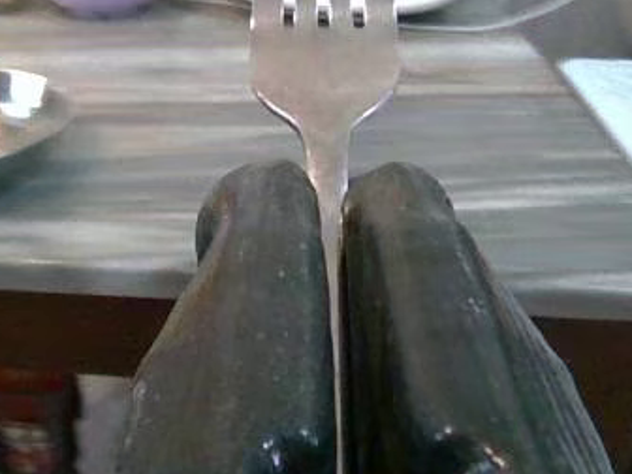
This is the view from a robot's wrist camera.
> I'd like to know which is nearer the camera: the fork @ (324, 68) or the spot at pixel (418, 8).
the fork @ (324, 68)
> Identify the one closer to the camera: the spot at pixel (537, 162) or the spot at pixel (589, 224).
the spot at pixel (589, 224)
> how much behind the spot at pixel (392, 277) is the spot at pixel (36, 126)
Measure in cm.
about 34.1 centimetres
> Depth reading at the spot at pixel (426, 209)? Measure in cm.
about 8.3 centimetres
> Please estimate how far the fork @ (324, 68) lies from the spot at pixel (418, 8). Measure in cm.
about 56.0 centimetres
